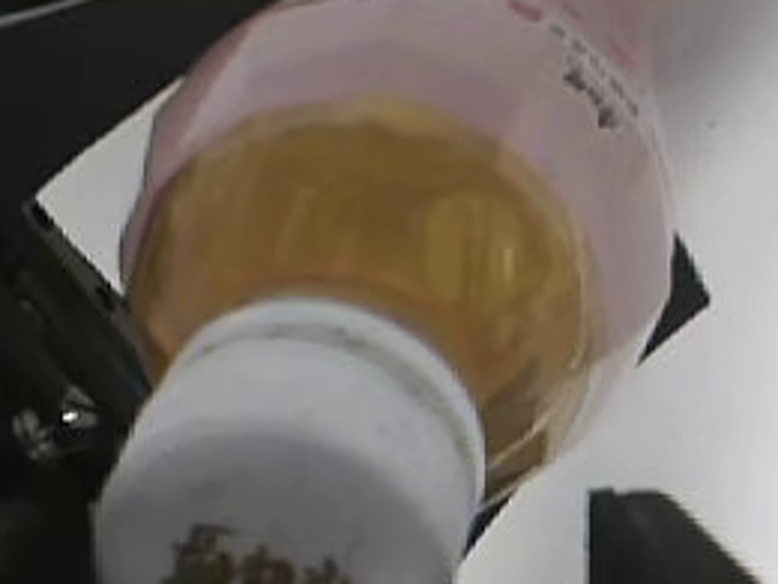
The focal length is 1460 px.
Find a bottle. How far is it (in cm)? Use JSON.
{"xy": [399, 238], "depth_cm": 12.9}
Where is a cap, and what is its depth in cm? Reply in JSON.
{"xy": [294, 492], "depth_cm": 10.4}
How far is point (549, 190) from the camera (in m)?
0.135
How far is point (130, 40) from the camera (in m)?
0.167
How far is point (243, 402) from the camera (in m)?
0.105
